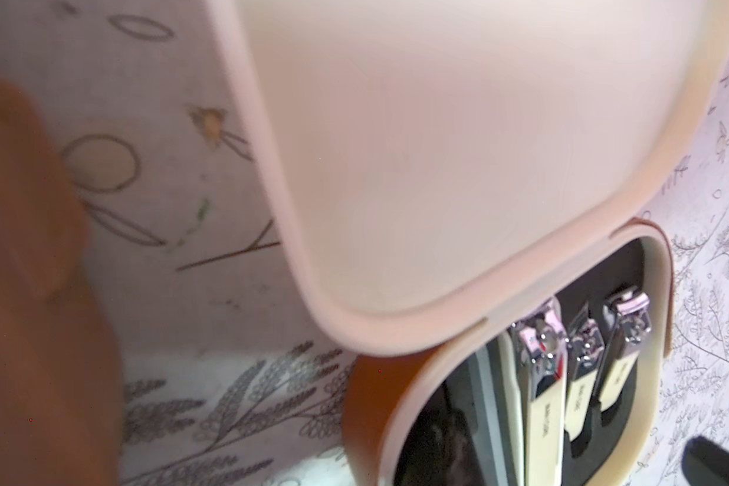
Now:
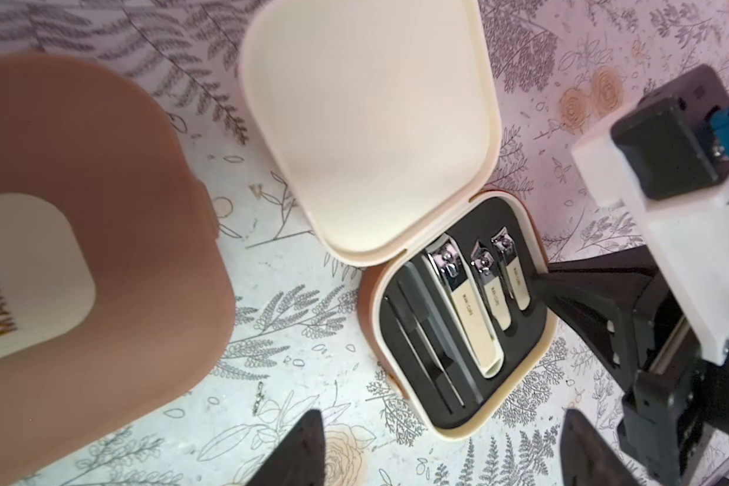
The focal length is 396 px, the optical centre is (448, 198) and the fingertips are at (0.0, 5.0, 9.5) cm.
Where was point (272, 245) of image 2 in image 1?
[245, 262]
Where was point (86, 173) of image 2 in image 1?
out of view
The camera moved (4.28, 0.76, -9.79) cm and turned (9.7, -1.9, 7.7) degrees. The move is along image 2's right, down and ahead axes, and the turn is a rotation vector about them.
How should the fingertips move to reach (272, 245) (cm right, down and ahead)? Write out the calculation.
In image 1: (245, 262)
Lens distortion: small
With the camera's turn undone = (245, 262) rotated by (-9.7, 1.9, -7.7) degrees = (267, 359)
Shift in y = 359 - 245 = 114 px
Pixels from centre = 359 - 198 = 161 px
Depth = (focal length * move down - pixels from centre * move ahead) / shift = (396 * 0.76 - 161 * (-9.79)) / 114 = (300.96 - (-1576.19)) / 114 = 1877.15 / 114 = 16.5 cm
Right of the camera ~ -7.3 cm
Down from the camera ~ 1.8 cm
Offset = (right, down, depth) - fingertips = (-7.3, 1.8, 16.5) - (0.0, 5.0, 9.5) = (-7.3, -3.2, 7.0) cm
Is that point where the fingertips would close? no
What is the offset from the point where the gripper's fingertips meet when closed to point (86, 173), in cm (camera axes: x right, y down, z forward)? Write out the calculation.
In image 1: out of view, so can't triangulate
Depth ~ 11.3 cm
Right of the camera = (x - centre x) * depth / focal length = (86 - 448) * 11.3 / 396 = -10.3 cm
Down from the camera = (y - centre y) * depth / focal length = (173 - 198) * 11.3 / 396 = -0.7 cm
Offset = (right, down, depth) - fingertips = (-10.3, -0.7, 11.3) - (0.0, 5.0, 9.5) = (-10.3, -5.7, 1.8) cm
Is that point where the fingertips would close? no
